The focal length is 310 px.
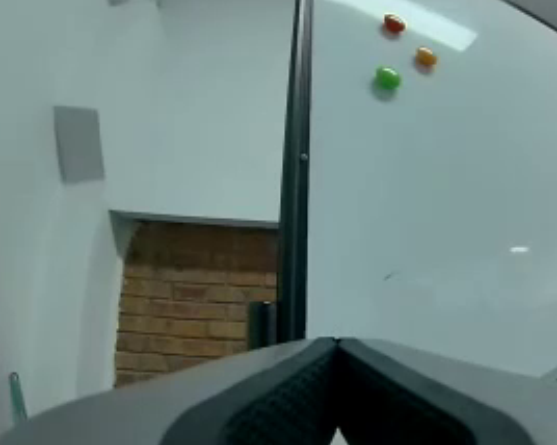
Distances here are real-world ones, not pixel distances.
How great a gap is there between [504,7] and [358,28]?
39.8 centimetres

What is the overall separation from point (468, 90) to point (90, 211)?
961 mm

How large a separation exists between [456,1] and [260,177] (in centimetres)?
77.4

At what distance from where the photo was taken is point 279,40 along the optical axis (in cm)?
121.0

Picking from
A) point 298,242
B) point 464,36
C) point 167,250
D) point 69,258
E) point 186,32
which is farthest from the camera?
point 186,32

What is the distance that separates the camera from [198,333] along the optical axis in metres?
0.991

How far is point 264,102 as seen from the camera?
111.7 cm

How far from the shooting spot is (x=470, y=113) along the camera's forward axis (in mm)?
302

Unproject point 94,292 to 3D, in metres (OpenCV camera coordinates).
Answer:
(-0.525, 0.202, 0.857)

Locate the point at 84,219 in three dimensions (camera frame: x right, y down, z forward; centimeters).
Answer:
(-55.9, 0.0, 86.0)

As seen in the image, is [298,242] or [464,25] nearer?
[298,242]

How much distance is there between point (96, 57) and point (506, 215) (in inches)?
45.64

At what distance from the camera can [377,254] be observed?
0.235 m

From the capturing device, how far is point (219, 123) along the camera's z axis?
3.521 feet

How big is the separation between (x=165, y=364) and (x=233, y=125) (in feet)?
2.677

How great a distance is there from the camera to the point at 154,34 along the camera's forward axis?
103.5 centimetres

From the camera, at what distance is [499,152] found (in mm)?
292

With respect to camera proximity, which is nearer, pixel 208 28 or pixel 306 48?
pixel 306 48

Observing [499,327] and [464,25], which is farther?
[464,25]

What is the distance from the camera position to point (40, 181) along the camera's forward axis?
78.1 centimetres

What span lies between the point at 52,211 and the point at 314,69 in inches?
35.20

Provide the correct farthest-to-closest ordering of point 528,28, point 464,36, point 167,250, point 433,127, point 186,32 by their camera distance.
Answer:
point 186,32
point 167,250
point 528,28
point 464,36
point 433,127

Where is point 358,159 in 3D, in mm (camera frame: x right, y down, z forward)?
(68, -54, 258)
